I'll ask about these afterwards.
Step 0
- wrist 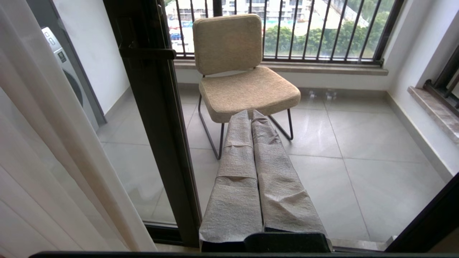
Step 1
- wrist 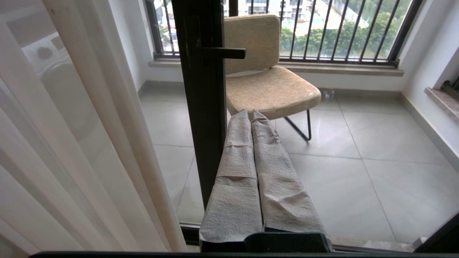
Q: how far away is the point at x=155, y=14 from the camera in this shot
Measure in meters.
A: It's 2.15 meters away.
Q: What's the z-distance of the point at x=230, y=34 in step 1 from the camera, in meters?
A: That's 1.57 meters.
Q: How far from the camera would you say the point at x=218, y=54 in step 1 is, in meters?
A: The point at x=218, y=54 in step 1 sits about 0.45 meters away.
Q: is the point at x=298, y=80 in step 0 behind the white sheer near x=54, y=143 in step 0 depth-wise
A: Yes
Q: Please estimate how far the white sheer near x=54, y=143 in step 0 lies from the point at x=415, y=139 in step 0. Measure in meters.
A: Around 2.13 meters.
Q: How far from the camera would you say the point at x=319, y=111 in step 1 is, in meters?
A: 2.02 meters or so.
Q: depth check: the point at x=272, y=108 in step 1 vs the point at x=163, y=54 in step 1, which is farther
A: the point at x=163, y=54 in step 1
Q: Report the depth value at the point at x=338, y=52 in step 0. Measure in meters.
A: The camera is 2.11 meters from the point at x=338, y=52 in step 0.
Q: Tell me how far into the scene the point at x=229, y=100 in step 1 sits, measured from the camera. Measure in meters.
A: Roughly 1.49 meters.
